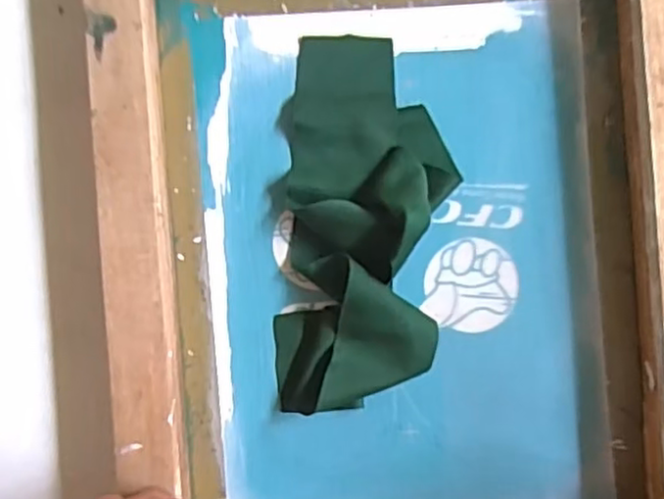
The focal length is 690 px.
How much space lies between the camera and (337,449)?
1.491 ft

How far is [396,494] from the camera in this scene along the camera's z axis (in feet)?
1.48

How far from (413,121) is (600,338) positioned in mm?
192

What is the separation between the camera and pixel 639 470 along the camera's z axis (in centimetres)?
44.7

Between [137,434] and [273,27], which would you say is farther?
[273,27]

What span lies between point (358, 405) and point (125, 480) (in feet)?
0.50

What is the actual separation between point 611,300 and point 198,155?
29.4 cm

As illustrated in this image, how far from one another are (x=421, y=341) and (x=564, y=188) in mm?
140

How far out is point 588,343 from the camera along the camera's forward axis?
1.501 ft

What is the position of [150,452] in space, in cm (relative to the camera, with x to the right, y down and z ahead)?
(-11.2, 12.5, 42.1)

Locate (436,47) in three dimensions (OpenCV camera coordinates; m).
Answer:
(0.070, -0.133, 0.475)

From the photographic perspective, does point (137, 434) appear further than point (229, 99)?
No

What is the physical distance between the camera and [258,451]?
452 millimetres

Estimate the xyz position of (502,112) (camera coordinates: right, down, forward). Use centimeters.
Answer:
(11.5, -9.1, 47.2)

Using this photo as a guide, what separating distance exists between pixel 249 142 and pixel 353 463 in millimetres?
225

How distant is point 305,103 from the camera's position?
468 millimetres

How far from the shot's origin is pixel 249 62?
1.567 feet

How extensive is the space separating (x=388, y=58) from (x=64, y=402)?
0.32 metres

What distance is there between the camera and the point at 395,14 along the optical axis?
480 millimetres

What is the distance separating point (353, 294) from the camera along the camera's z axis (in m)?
0.44
